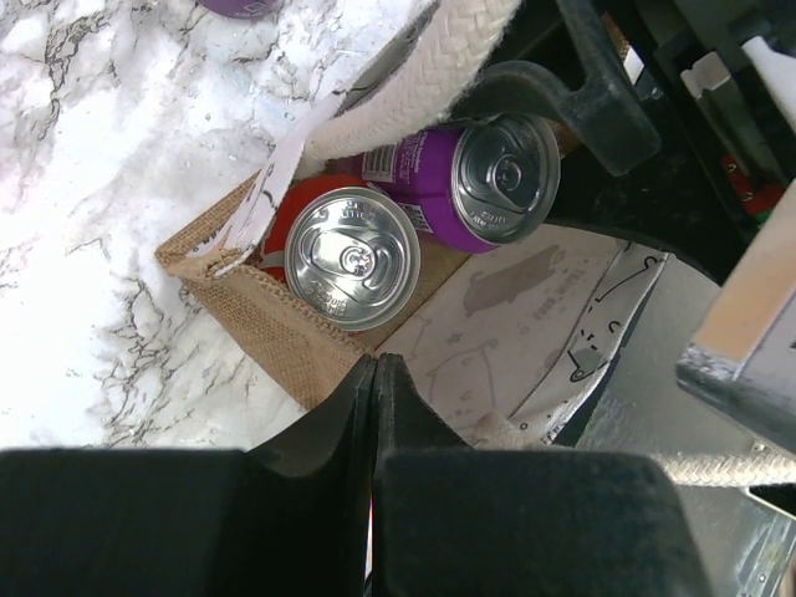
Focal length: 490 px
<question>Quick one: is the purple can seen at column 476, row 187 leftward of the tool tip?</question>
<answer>No</answer>
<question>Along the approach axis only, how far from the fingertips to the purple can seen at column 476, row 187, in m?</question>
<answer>Close to 0.067 metres.</answer>
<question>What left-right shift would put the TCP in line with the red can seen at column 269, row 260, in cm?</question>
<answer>Probably 3.9 centimetres to the left.</answer>
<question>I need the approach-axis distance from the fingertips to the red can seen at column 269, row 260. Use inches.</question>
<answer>The red can seen at column 269, row 260 is 1.6 inches ahead.</answer>
